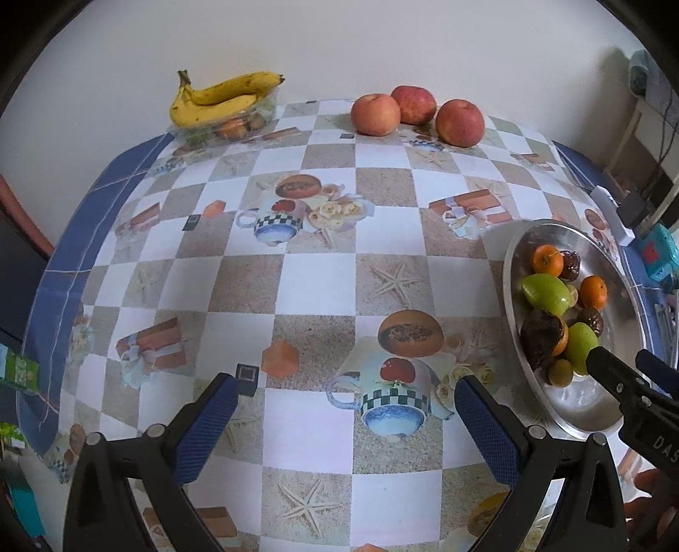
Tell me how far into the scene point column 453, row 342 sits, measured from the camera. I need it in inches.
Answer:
approx. 7.8in
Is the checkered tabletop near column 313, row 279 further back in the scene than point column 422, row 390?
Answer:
yep
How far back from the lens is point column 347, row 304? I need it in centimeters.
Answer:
approx. 21.7cm
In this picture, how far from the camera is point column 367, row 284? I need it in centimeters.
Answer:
approx. 22.4cm
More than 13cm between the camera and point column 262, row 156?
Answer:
yep
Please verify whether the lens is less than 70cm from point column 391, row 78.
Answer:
yep
